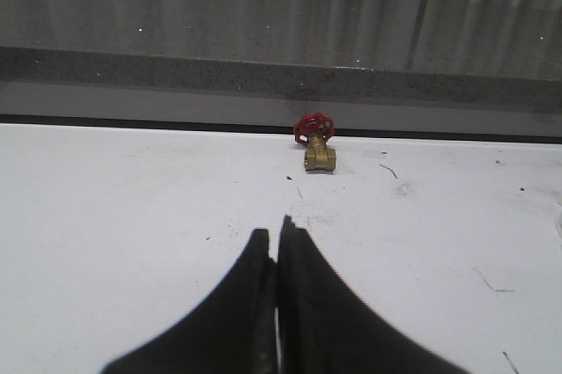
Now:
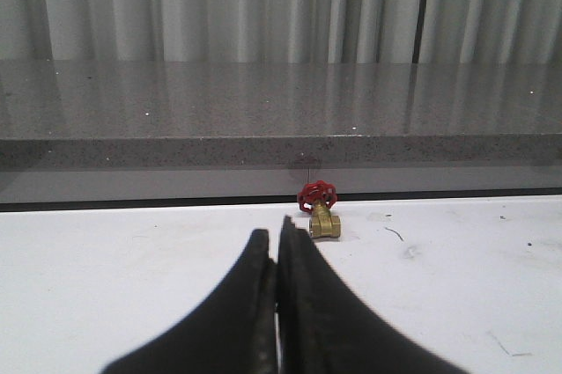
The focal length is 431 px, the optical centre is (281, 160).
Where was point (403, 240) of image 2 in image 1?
[396, 177]
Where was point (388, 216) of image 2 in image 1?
[384, 154]
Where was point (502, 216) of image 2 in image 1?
[498, 161]
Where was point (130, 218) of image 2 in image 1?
[122, 138]
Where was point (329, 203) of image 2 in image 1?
[325, 137]
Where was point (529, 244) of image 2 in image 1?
[522, 189]
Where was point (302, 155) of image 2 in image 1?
[302, 85]
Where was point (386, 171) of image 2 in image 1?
[386, 108]
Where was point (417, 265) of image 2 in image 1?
[409, 202]
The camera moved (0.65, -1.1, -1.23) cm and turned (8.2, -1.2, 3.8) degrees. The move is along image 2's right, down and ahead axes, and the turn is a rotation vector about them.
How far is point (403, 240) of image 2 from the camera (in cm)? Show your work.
Match in image 1: (396, 177)
Lens distortion: small
With the camera's turn undone = (396, 177) rotated by (-8.2, 1.2, -3.8) degrees = (410, 232)
Parallax in y = 232 − 240 = -8 px, too small to triangulate
Estimated depth ≈ 50.5 cm
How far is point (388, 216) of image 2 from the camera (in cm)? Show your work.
Match in image 1: (384, 154)
Lens distortion: small
With the camera's turn undone = (384, 154) rotated by (-8.2, 1.2, -3.8) degrees = (396, 209)
Parallax in x = 396 − 388 = 8 px, too small to triangulate
Estimated depth ≈ 55.8 cm
